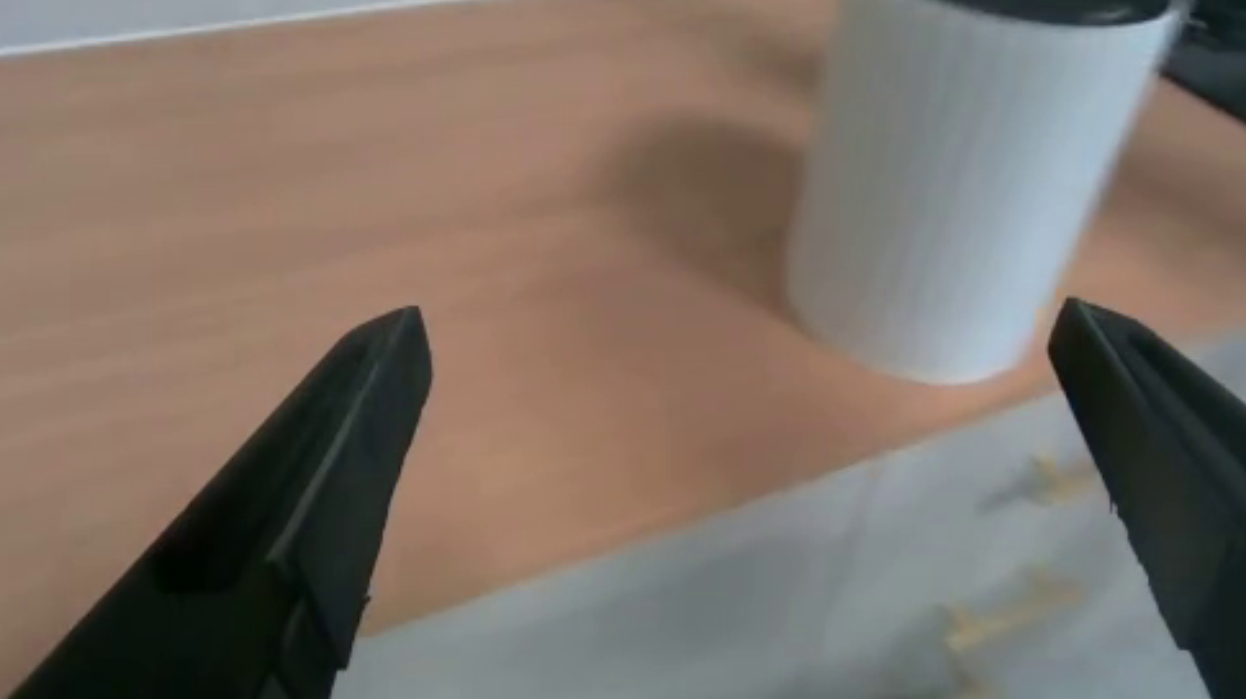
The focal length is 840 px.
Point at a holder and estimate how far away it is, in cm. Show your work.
Pixel: (969, 181)
Edge pixels: (828, 73), (1096, 203)
Size in pixels = √((1096 - 828)² + (203 - 73)²) = 298 px
Actual size ≈ 13.6 cm
Depth = focal length · actual size / size in pixels = 840 · 13.6 / 298 = 38.3 cm
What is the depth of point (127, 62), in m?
0.595
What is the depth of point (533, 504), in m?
0.366
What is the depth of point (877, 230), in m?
0.401
